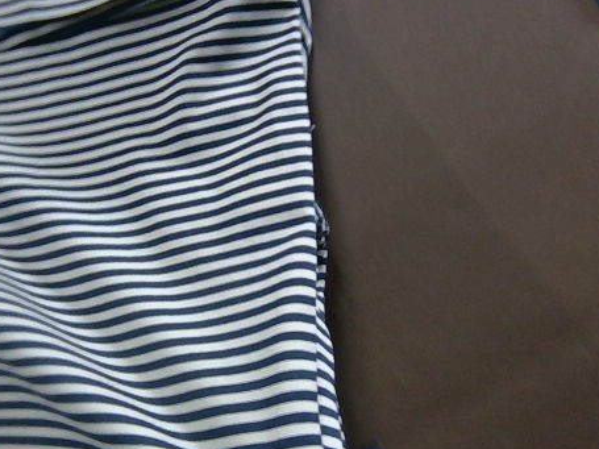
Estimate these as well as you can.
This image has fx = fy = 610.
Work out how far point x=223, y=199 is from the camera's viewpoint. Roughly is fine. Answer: 0.27 m
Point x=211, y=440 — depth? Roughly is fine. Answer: 0.22 m
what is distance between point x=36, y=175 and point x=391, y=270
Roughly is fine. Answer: 0.17 m
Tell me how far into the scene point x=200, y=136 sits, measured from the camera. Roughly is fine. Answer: 0.27 m
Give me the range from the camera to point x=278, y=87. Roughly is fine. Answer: 0.27 m
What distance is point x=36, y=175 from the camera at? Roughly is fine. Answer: 0.28 m
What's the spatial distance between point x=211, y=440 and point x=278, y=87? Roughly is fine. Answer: 0.15 m
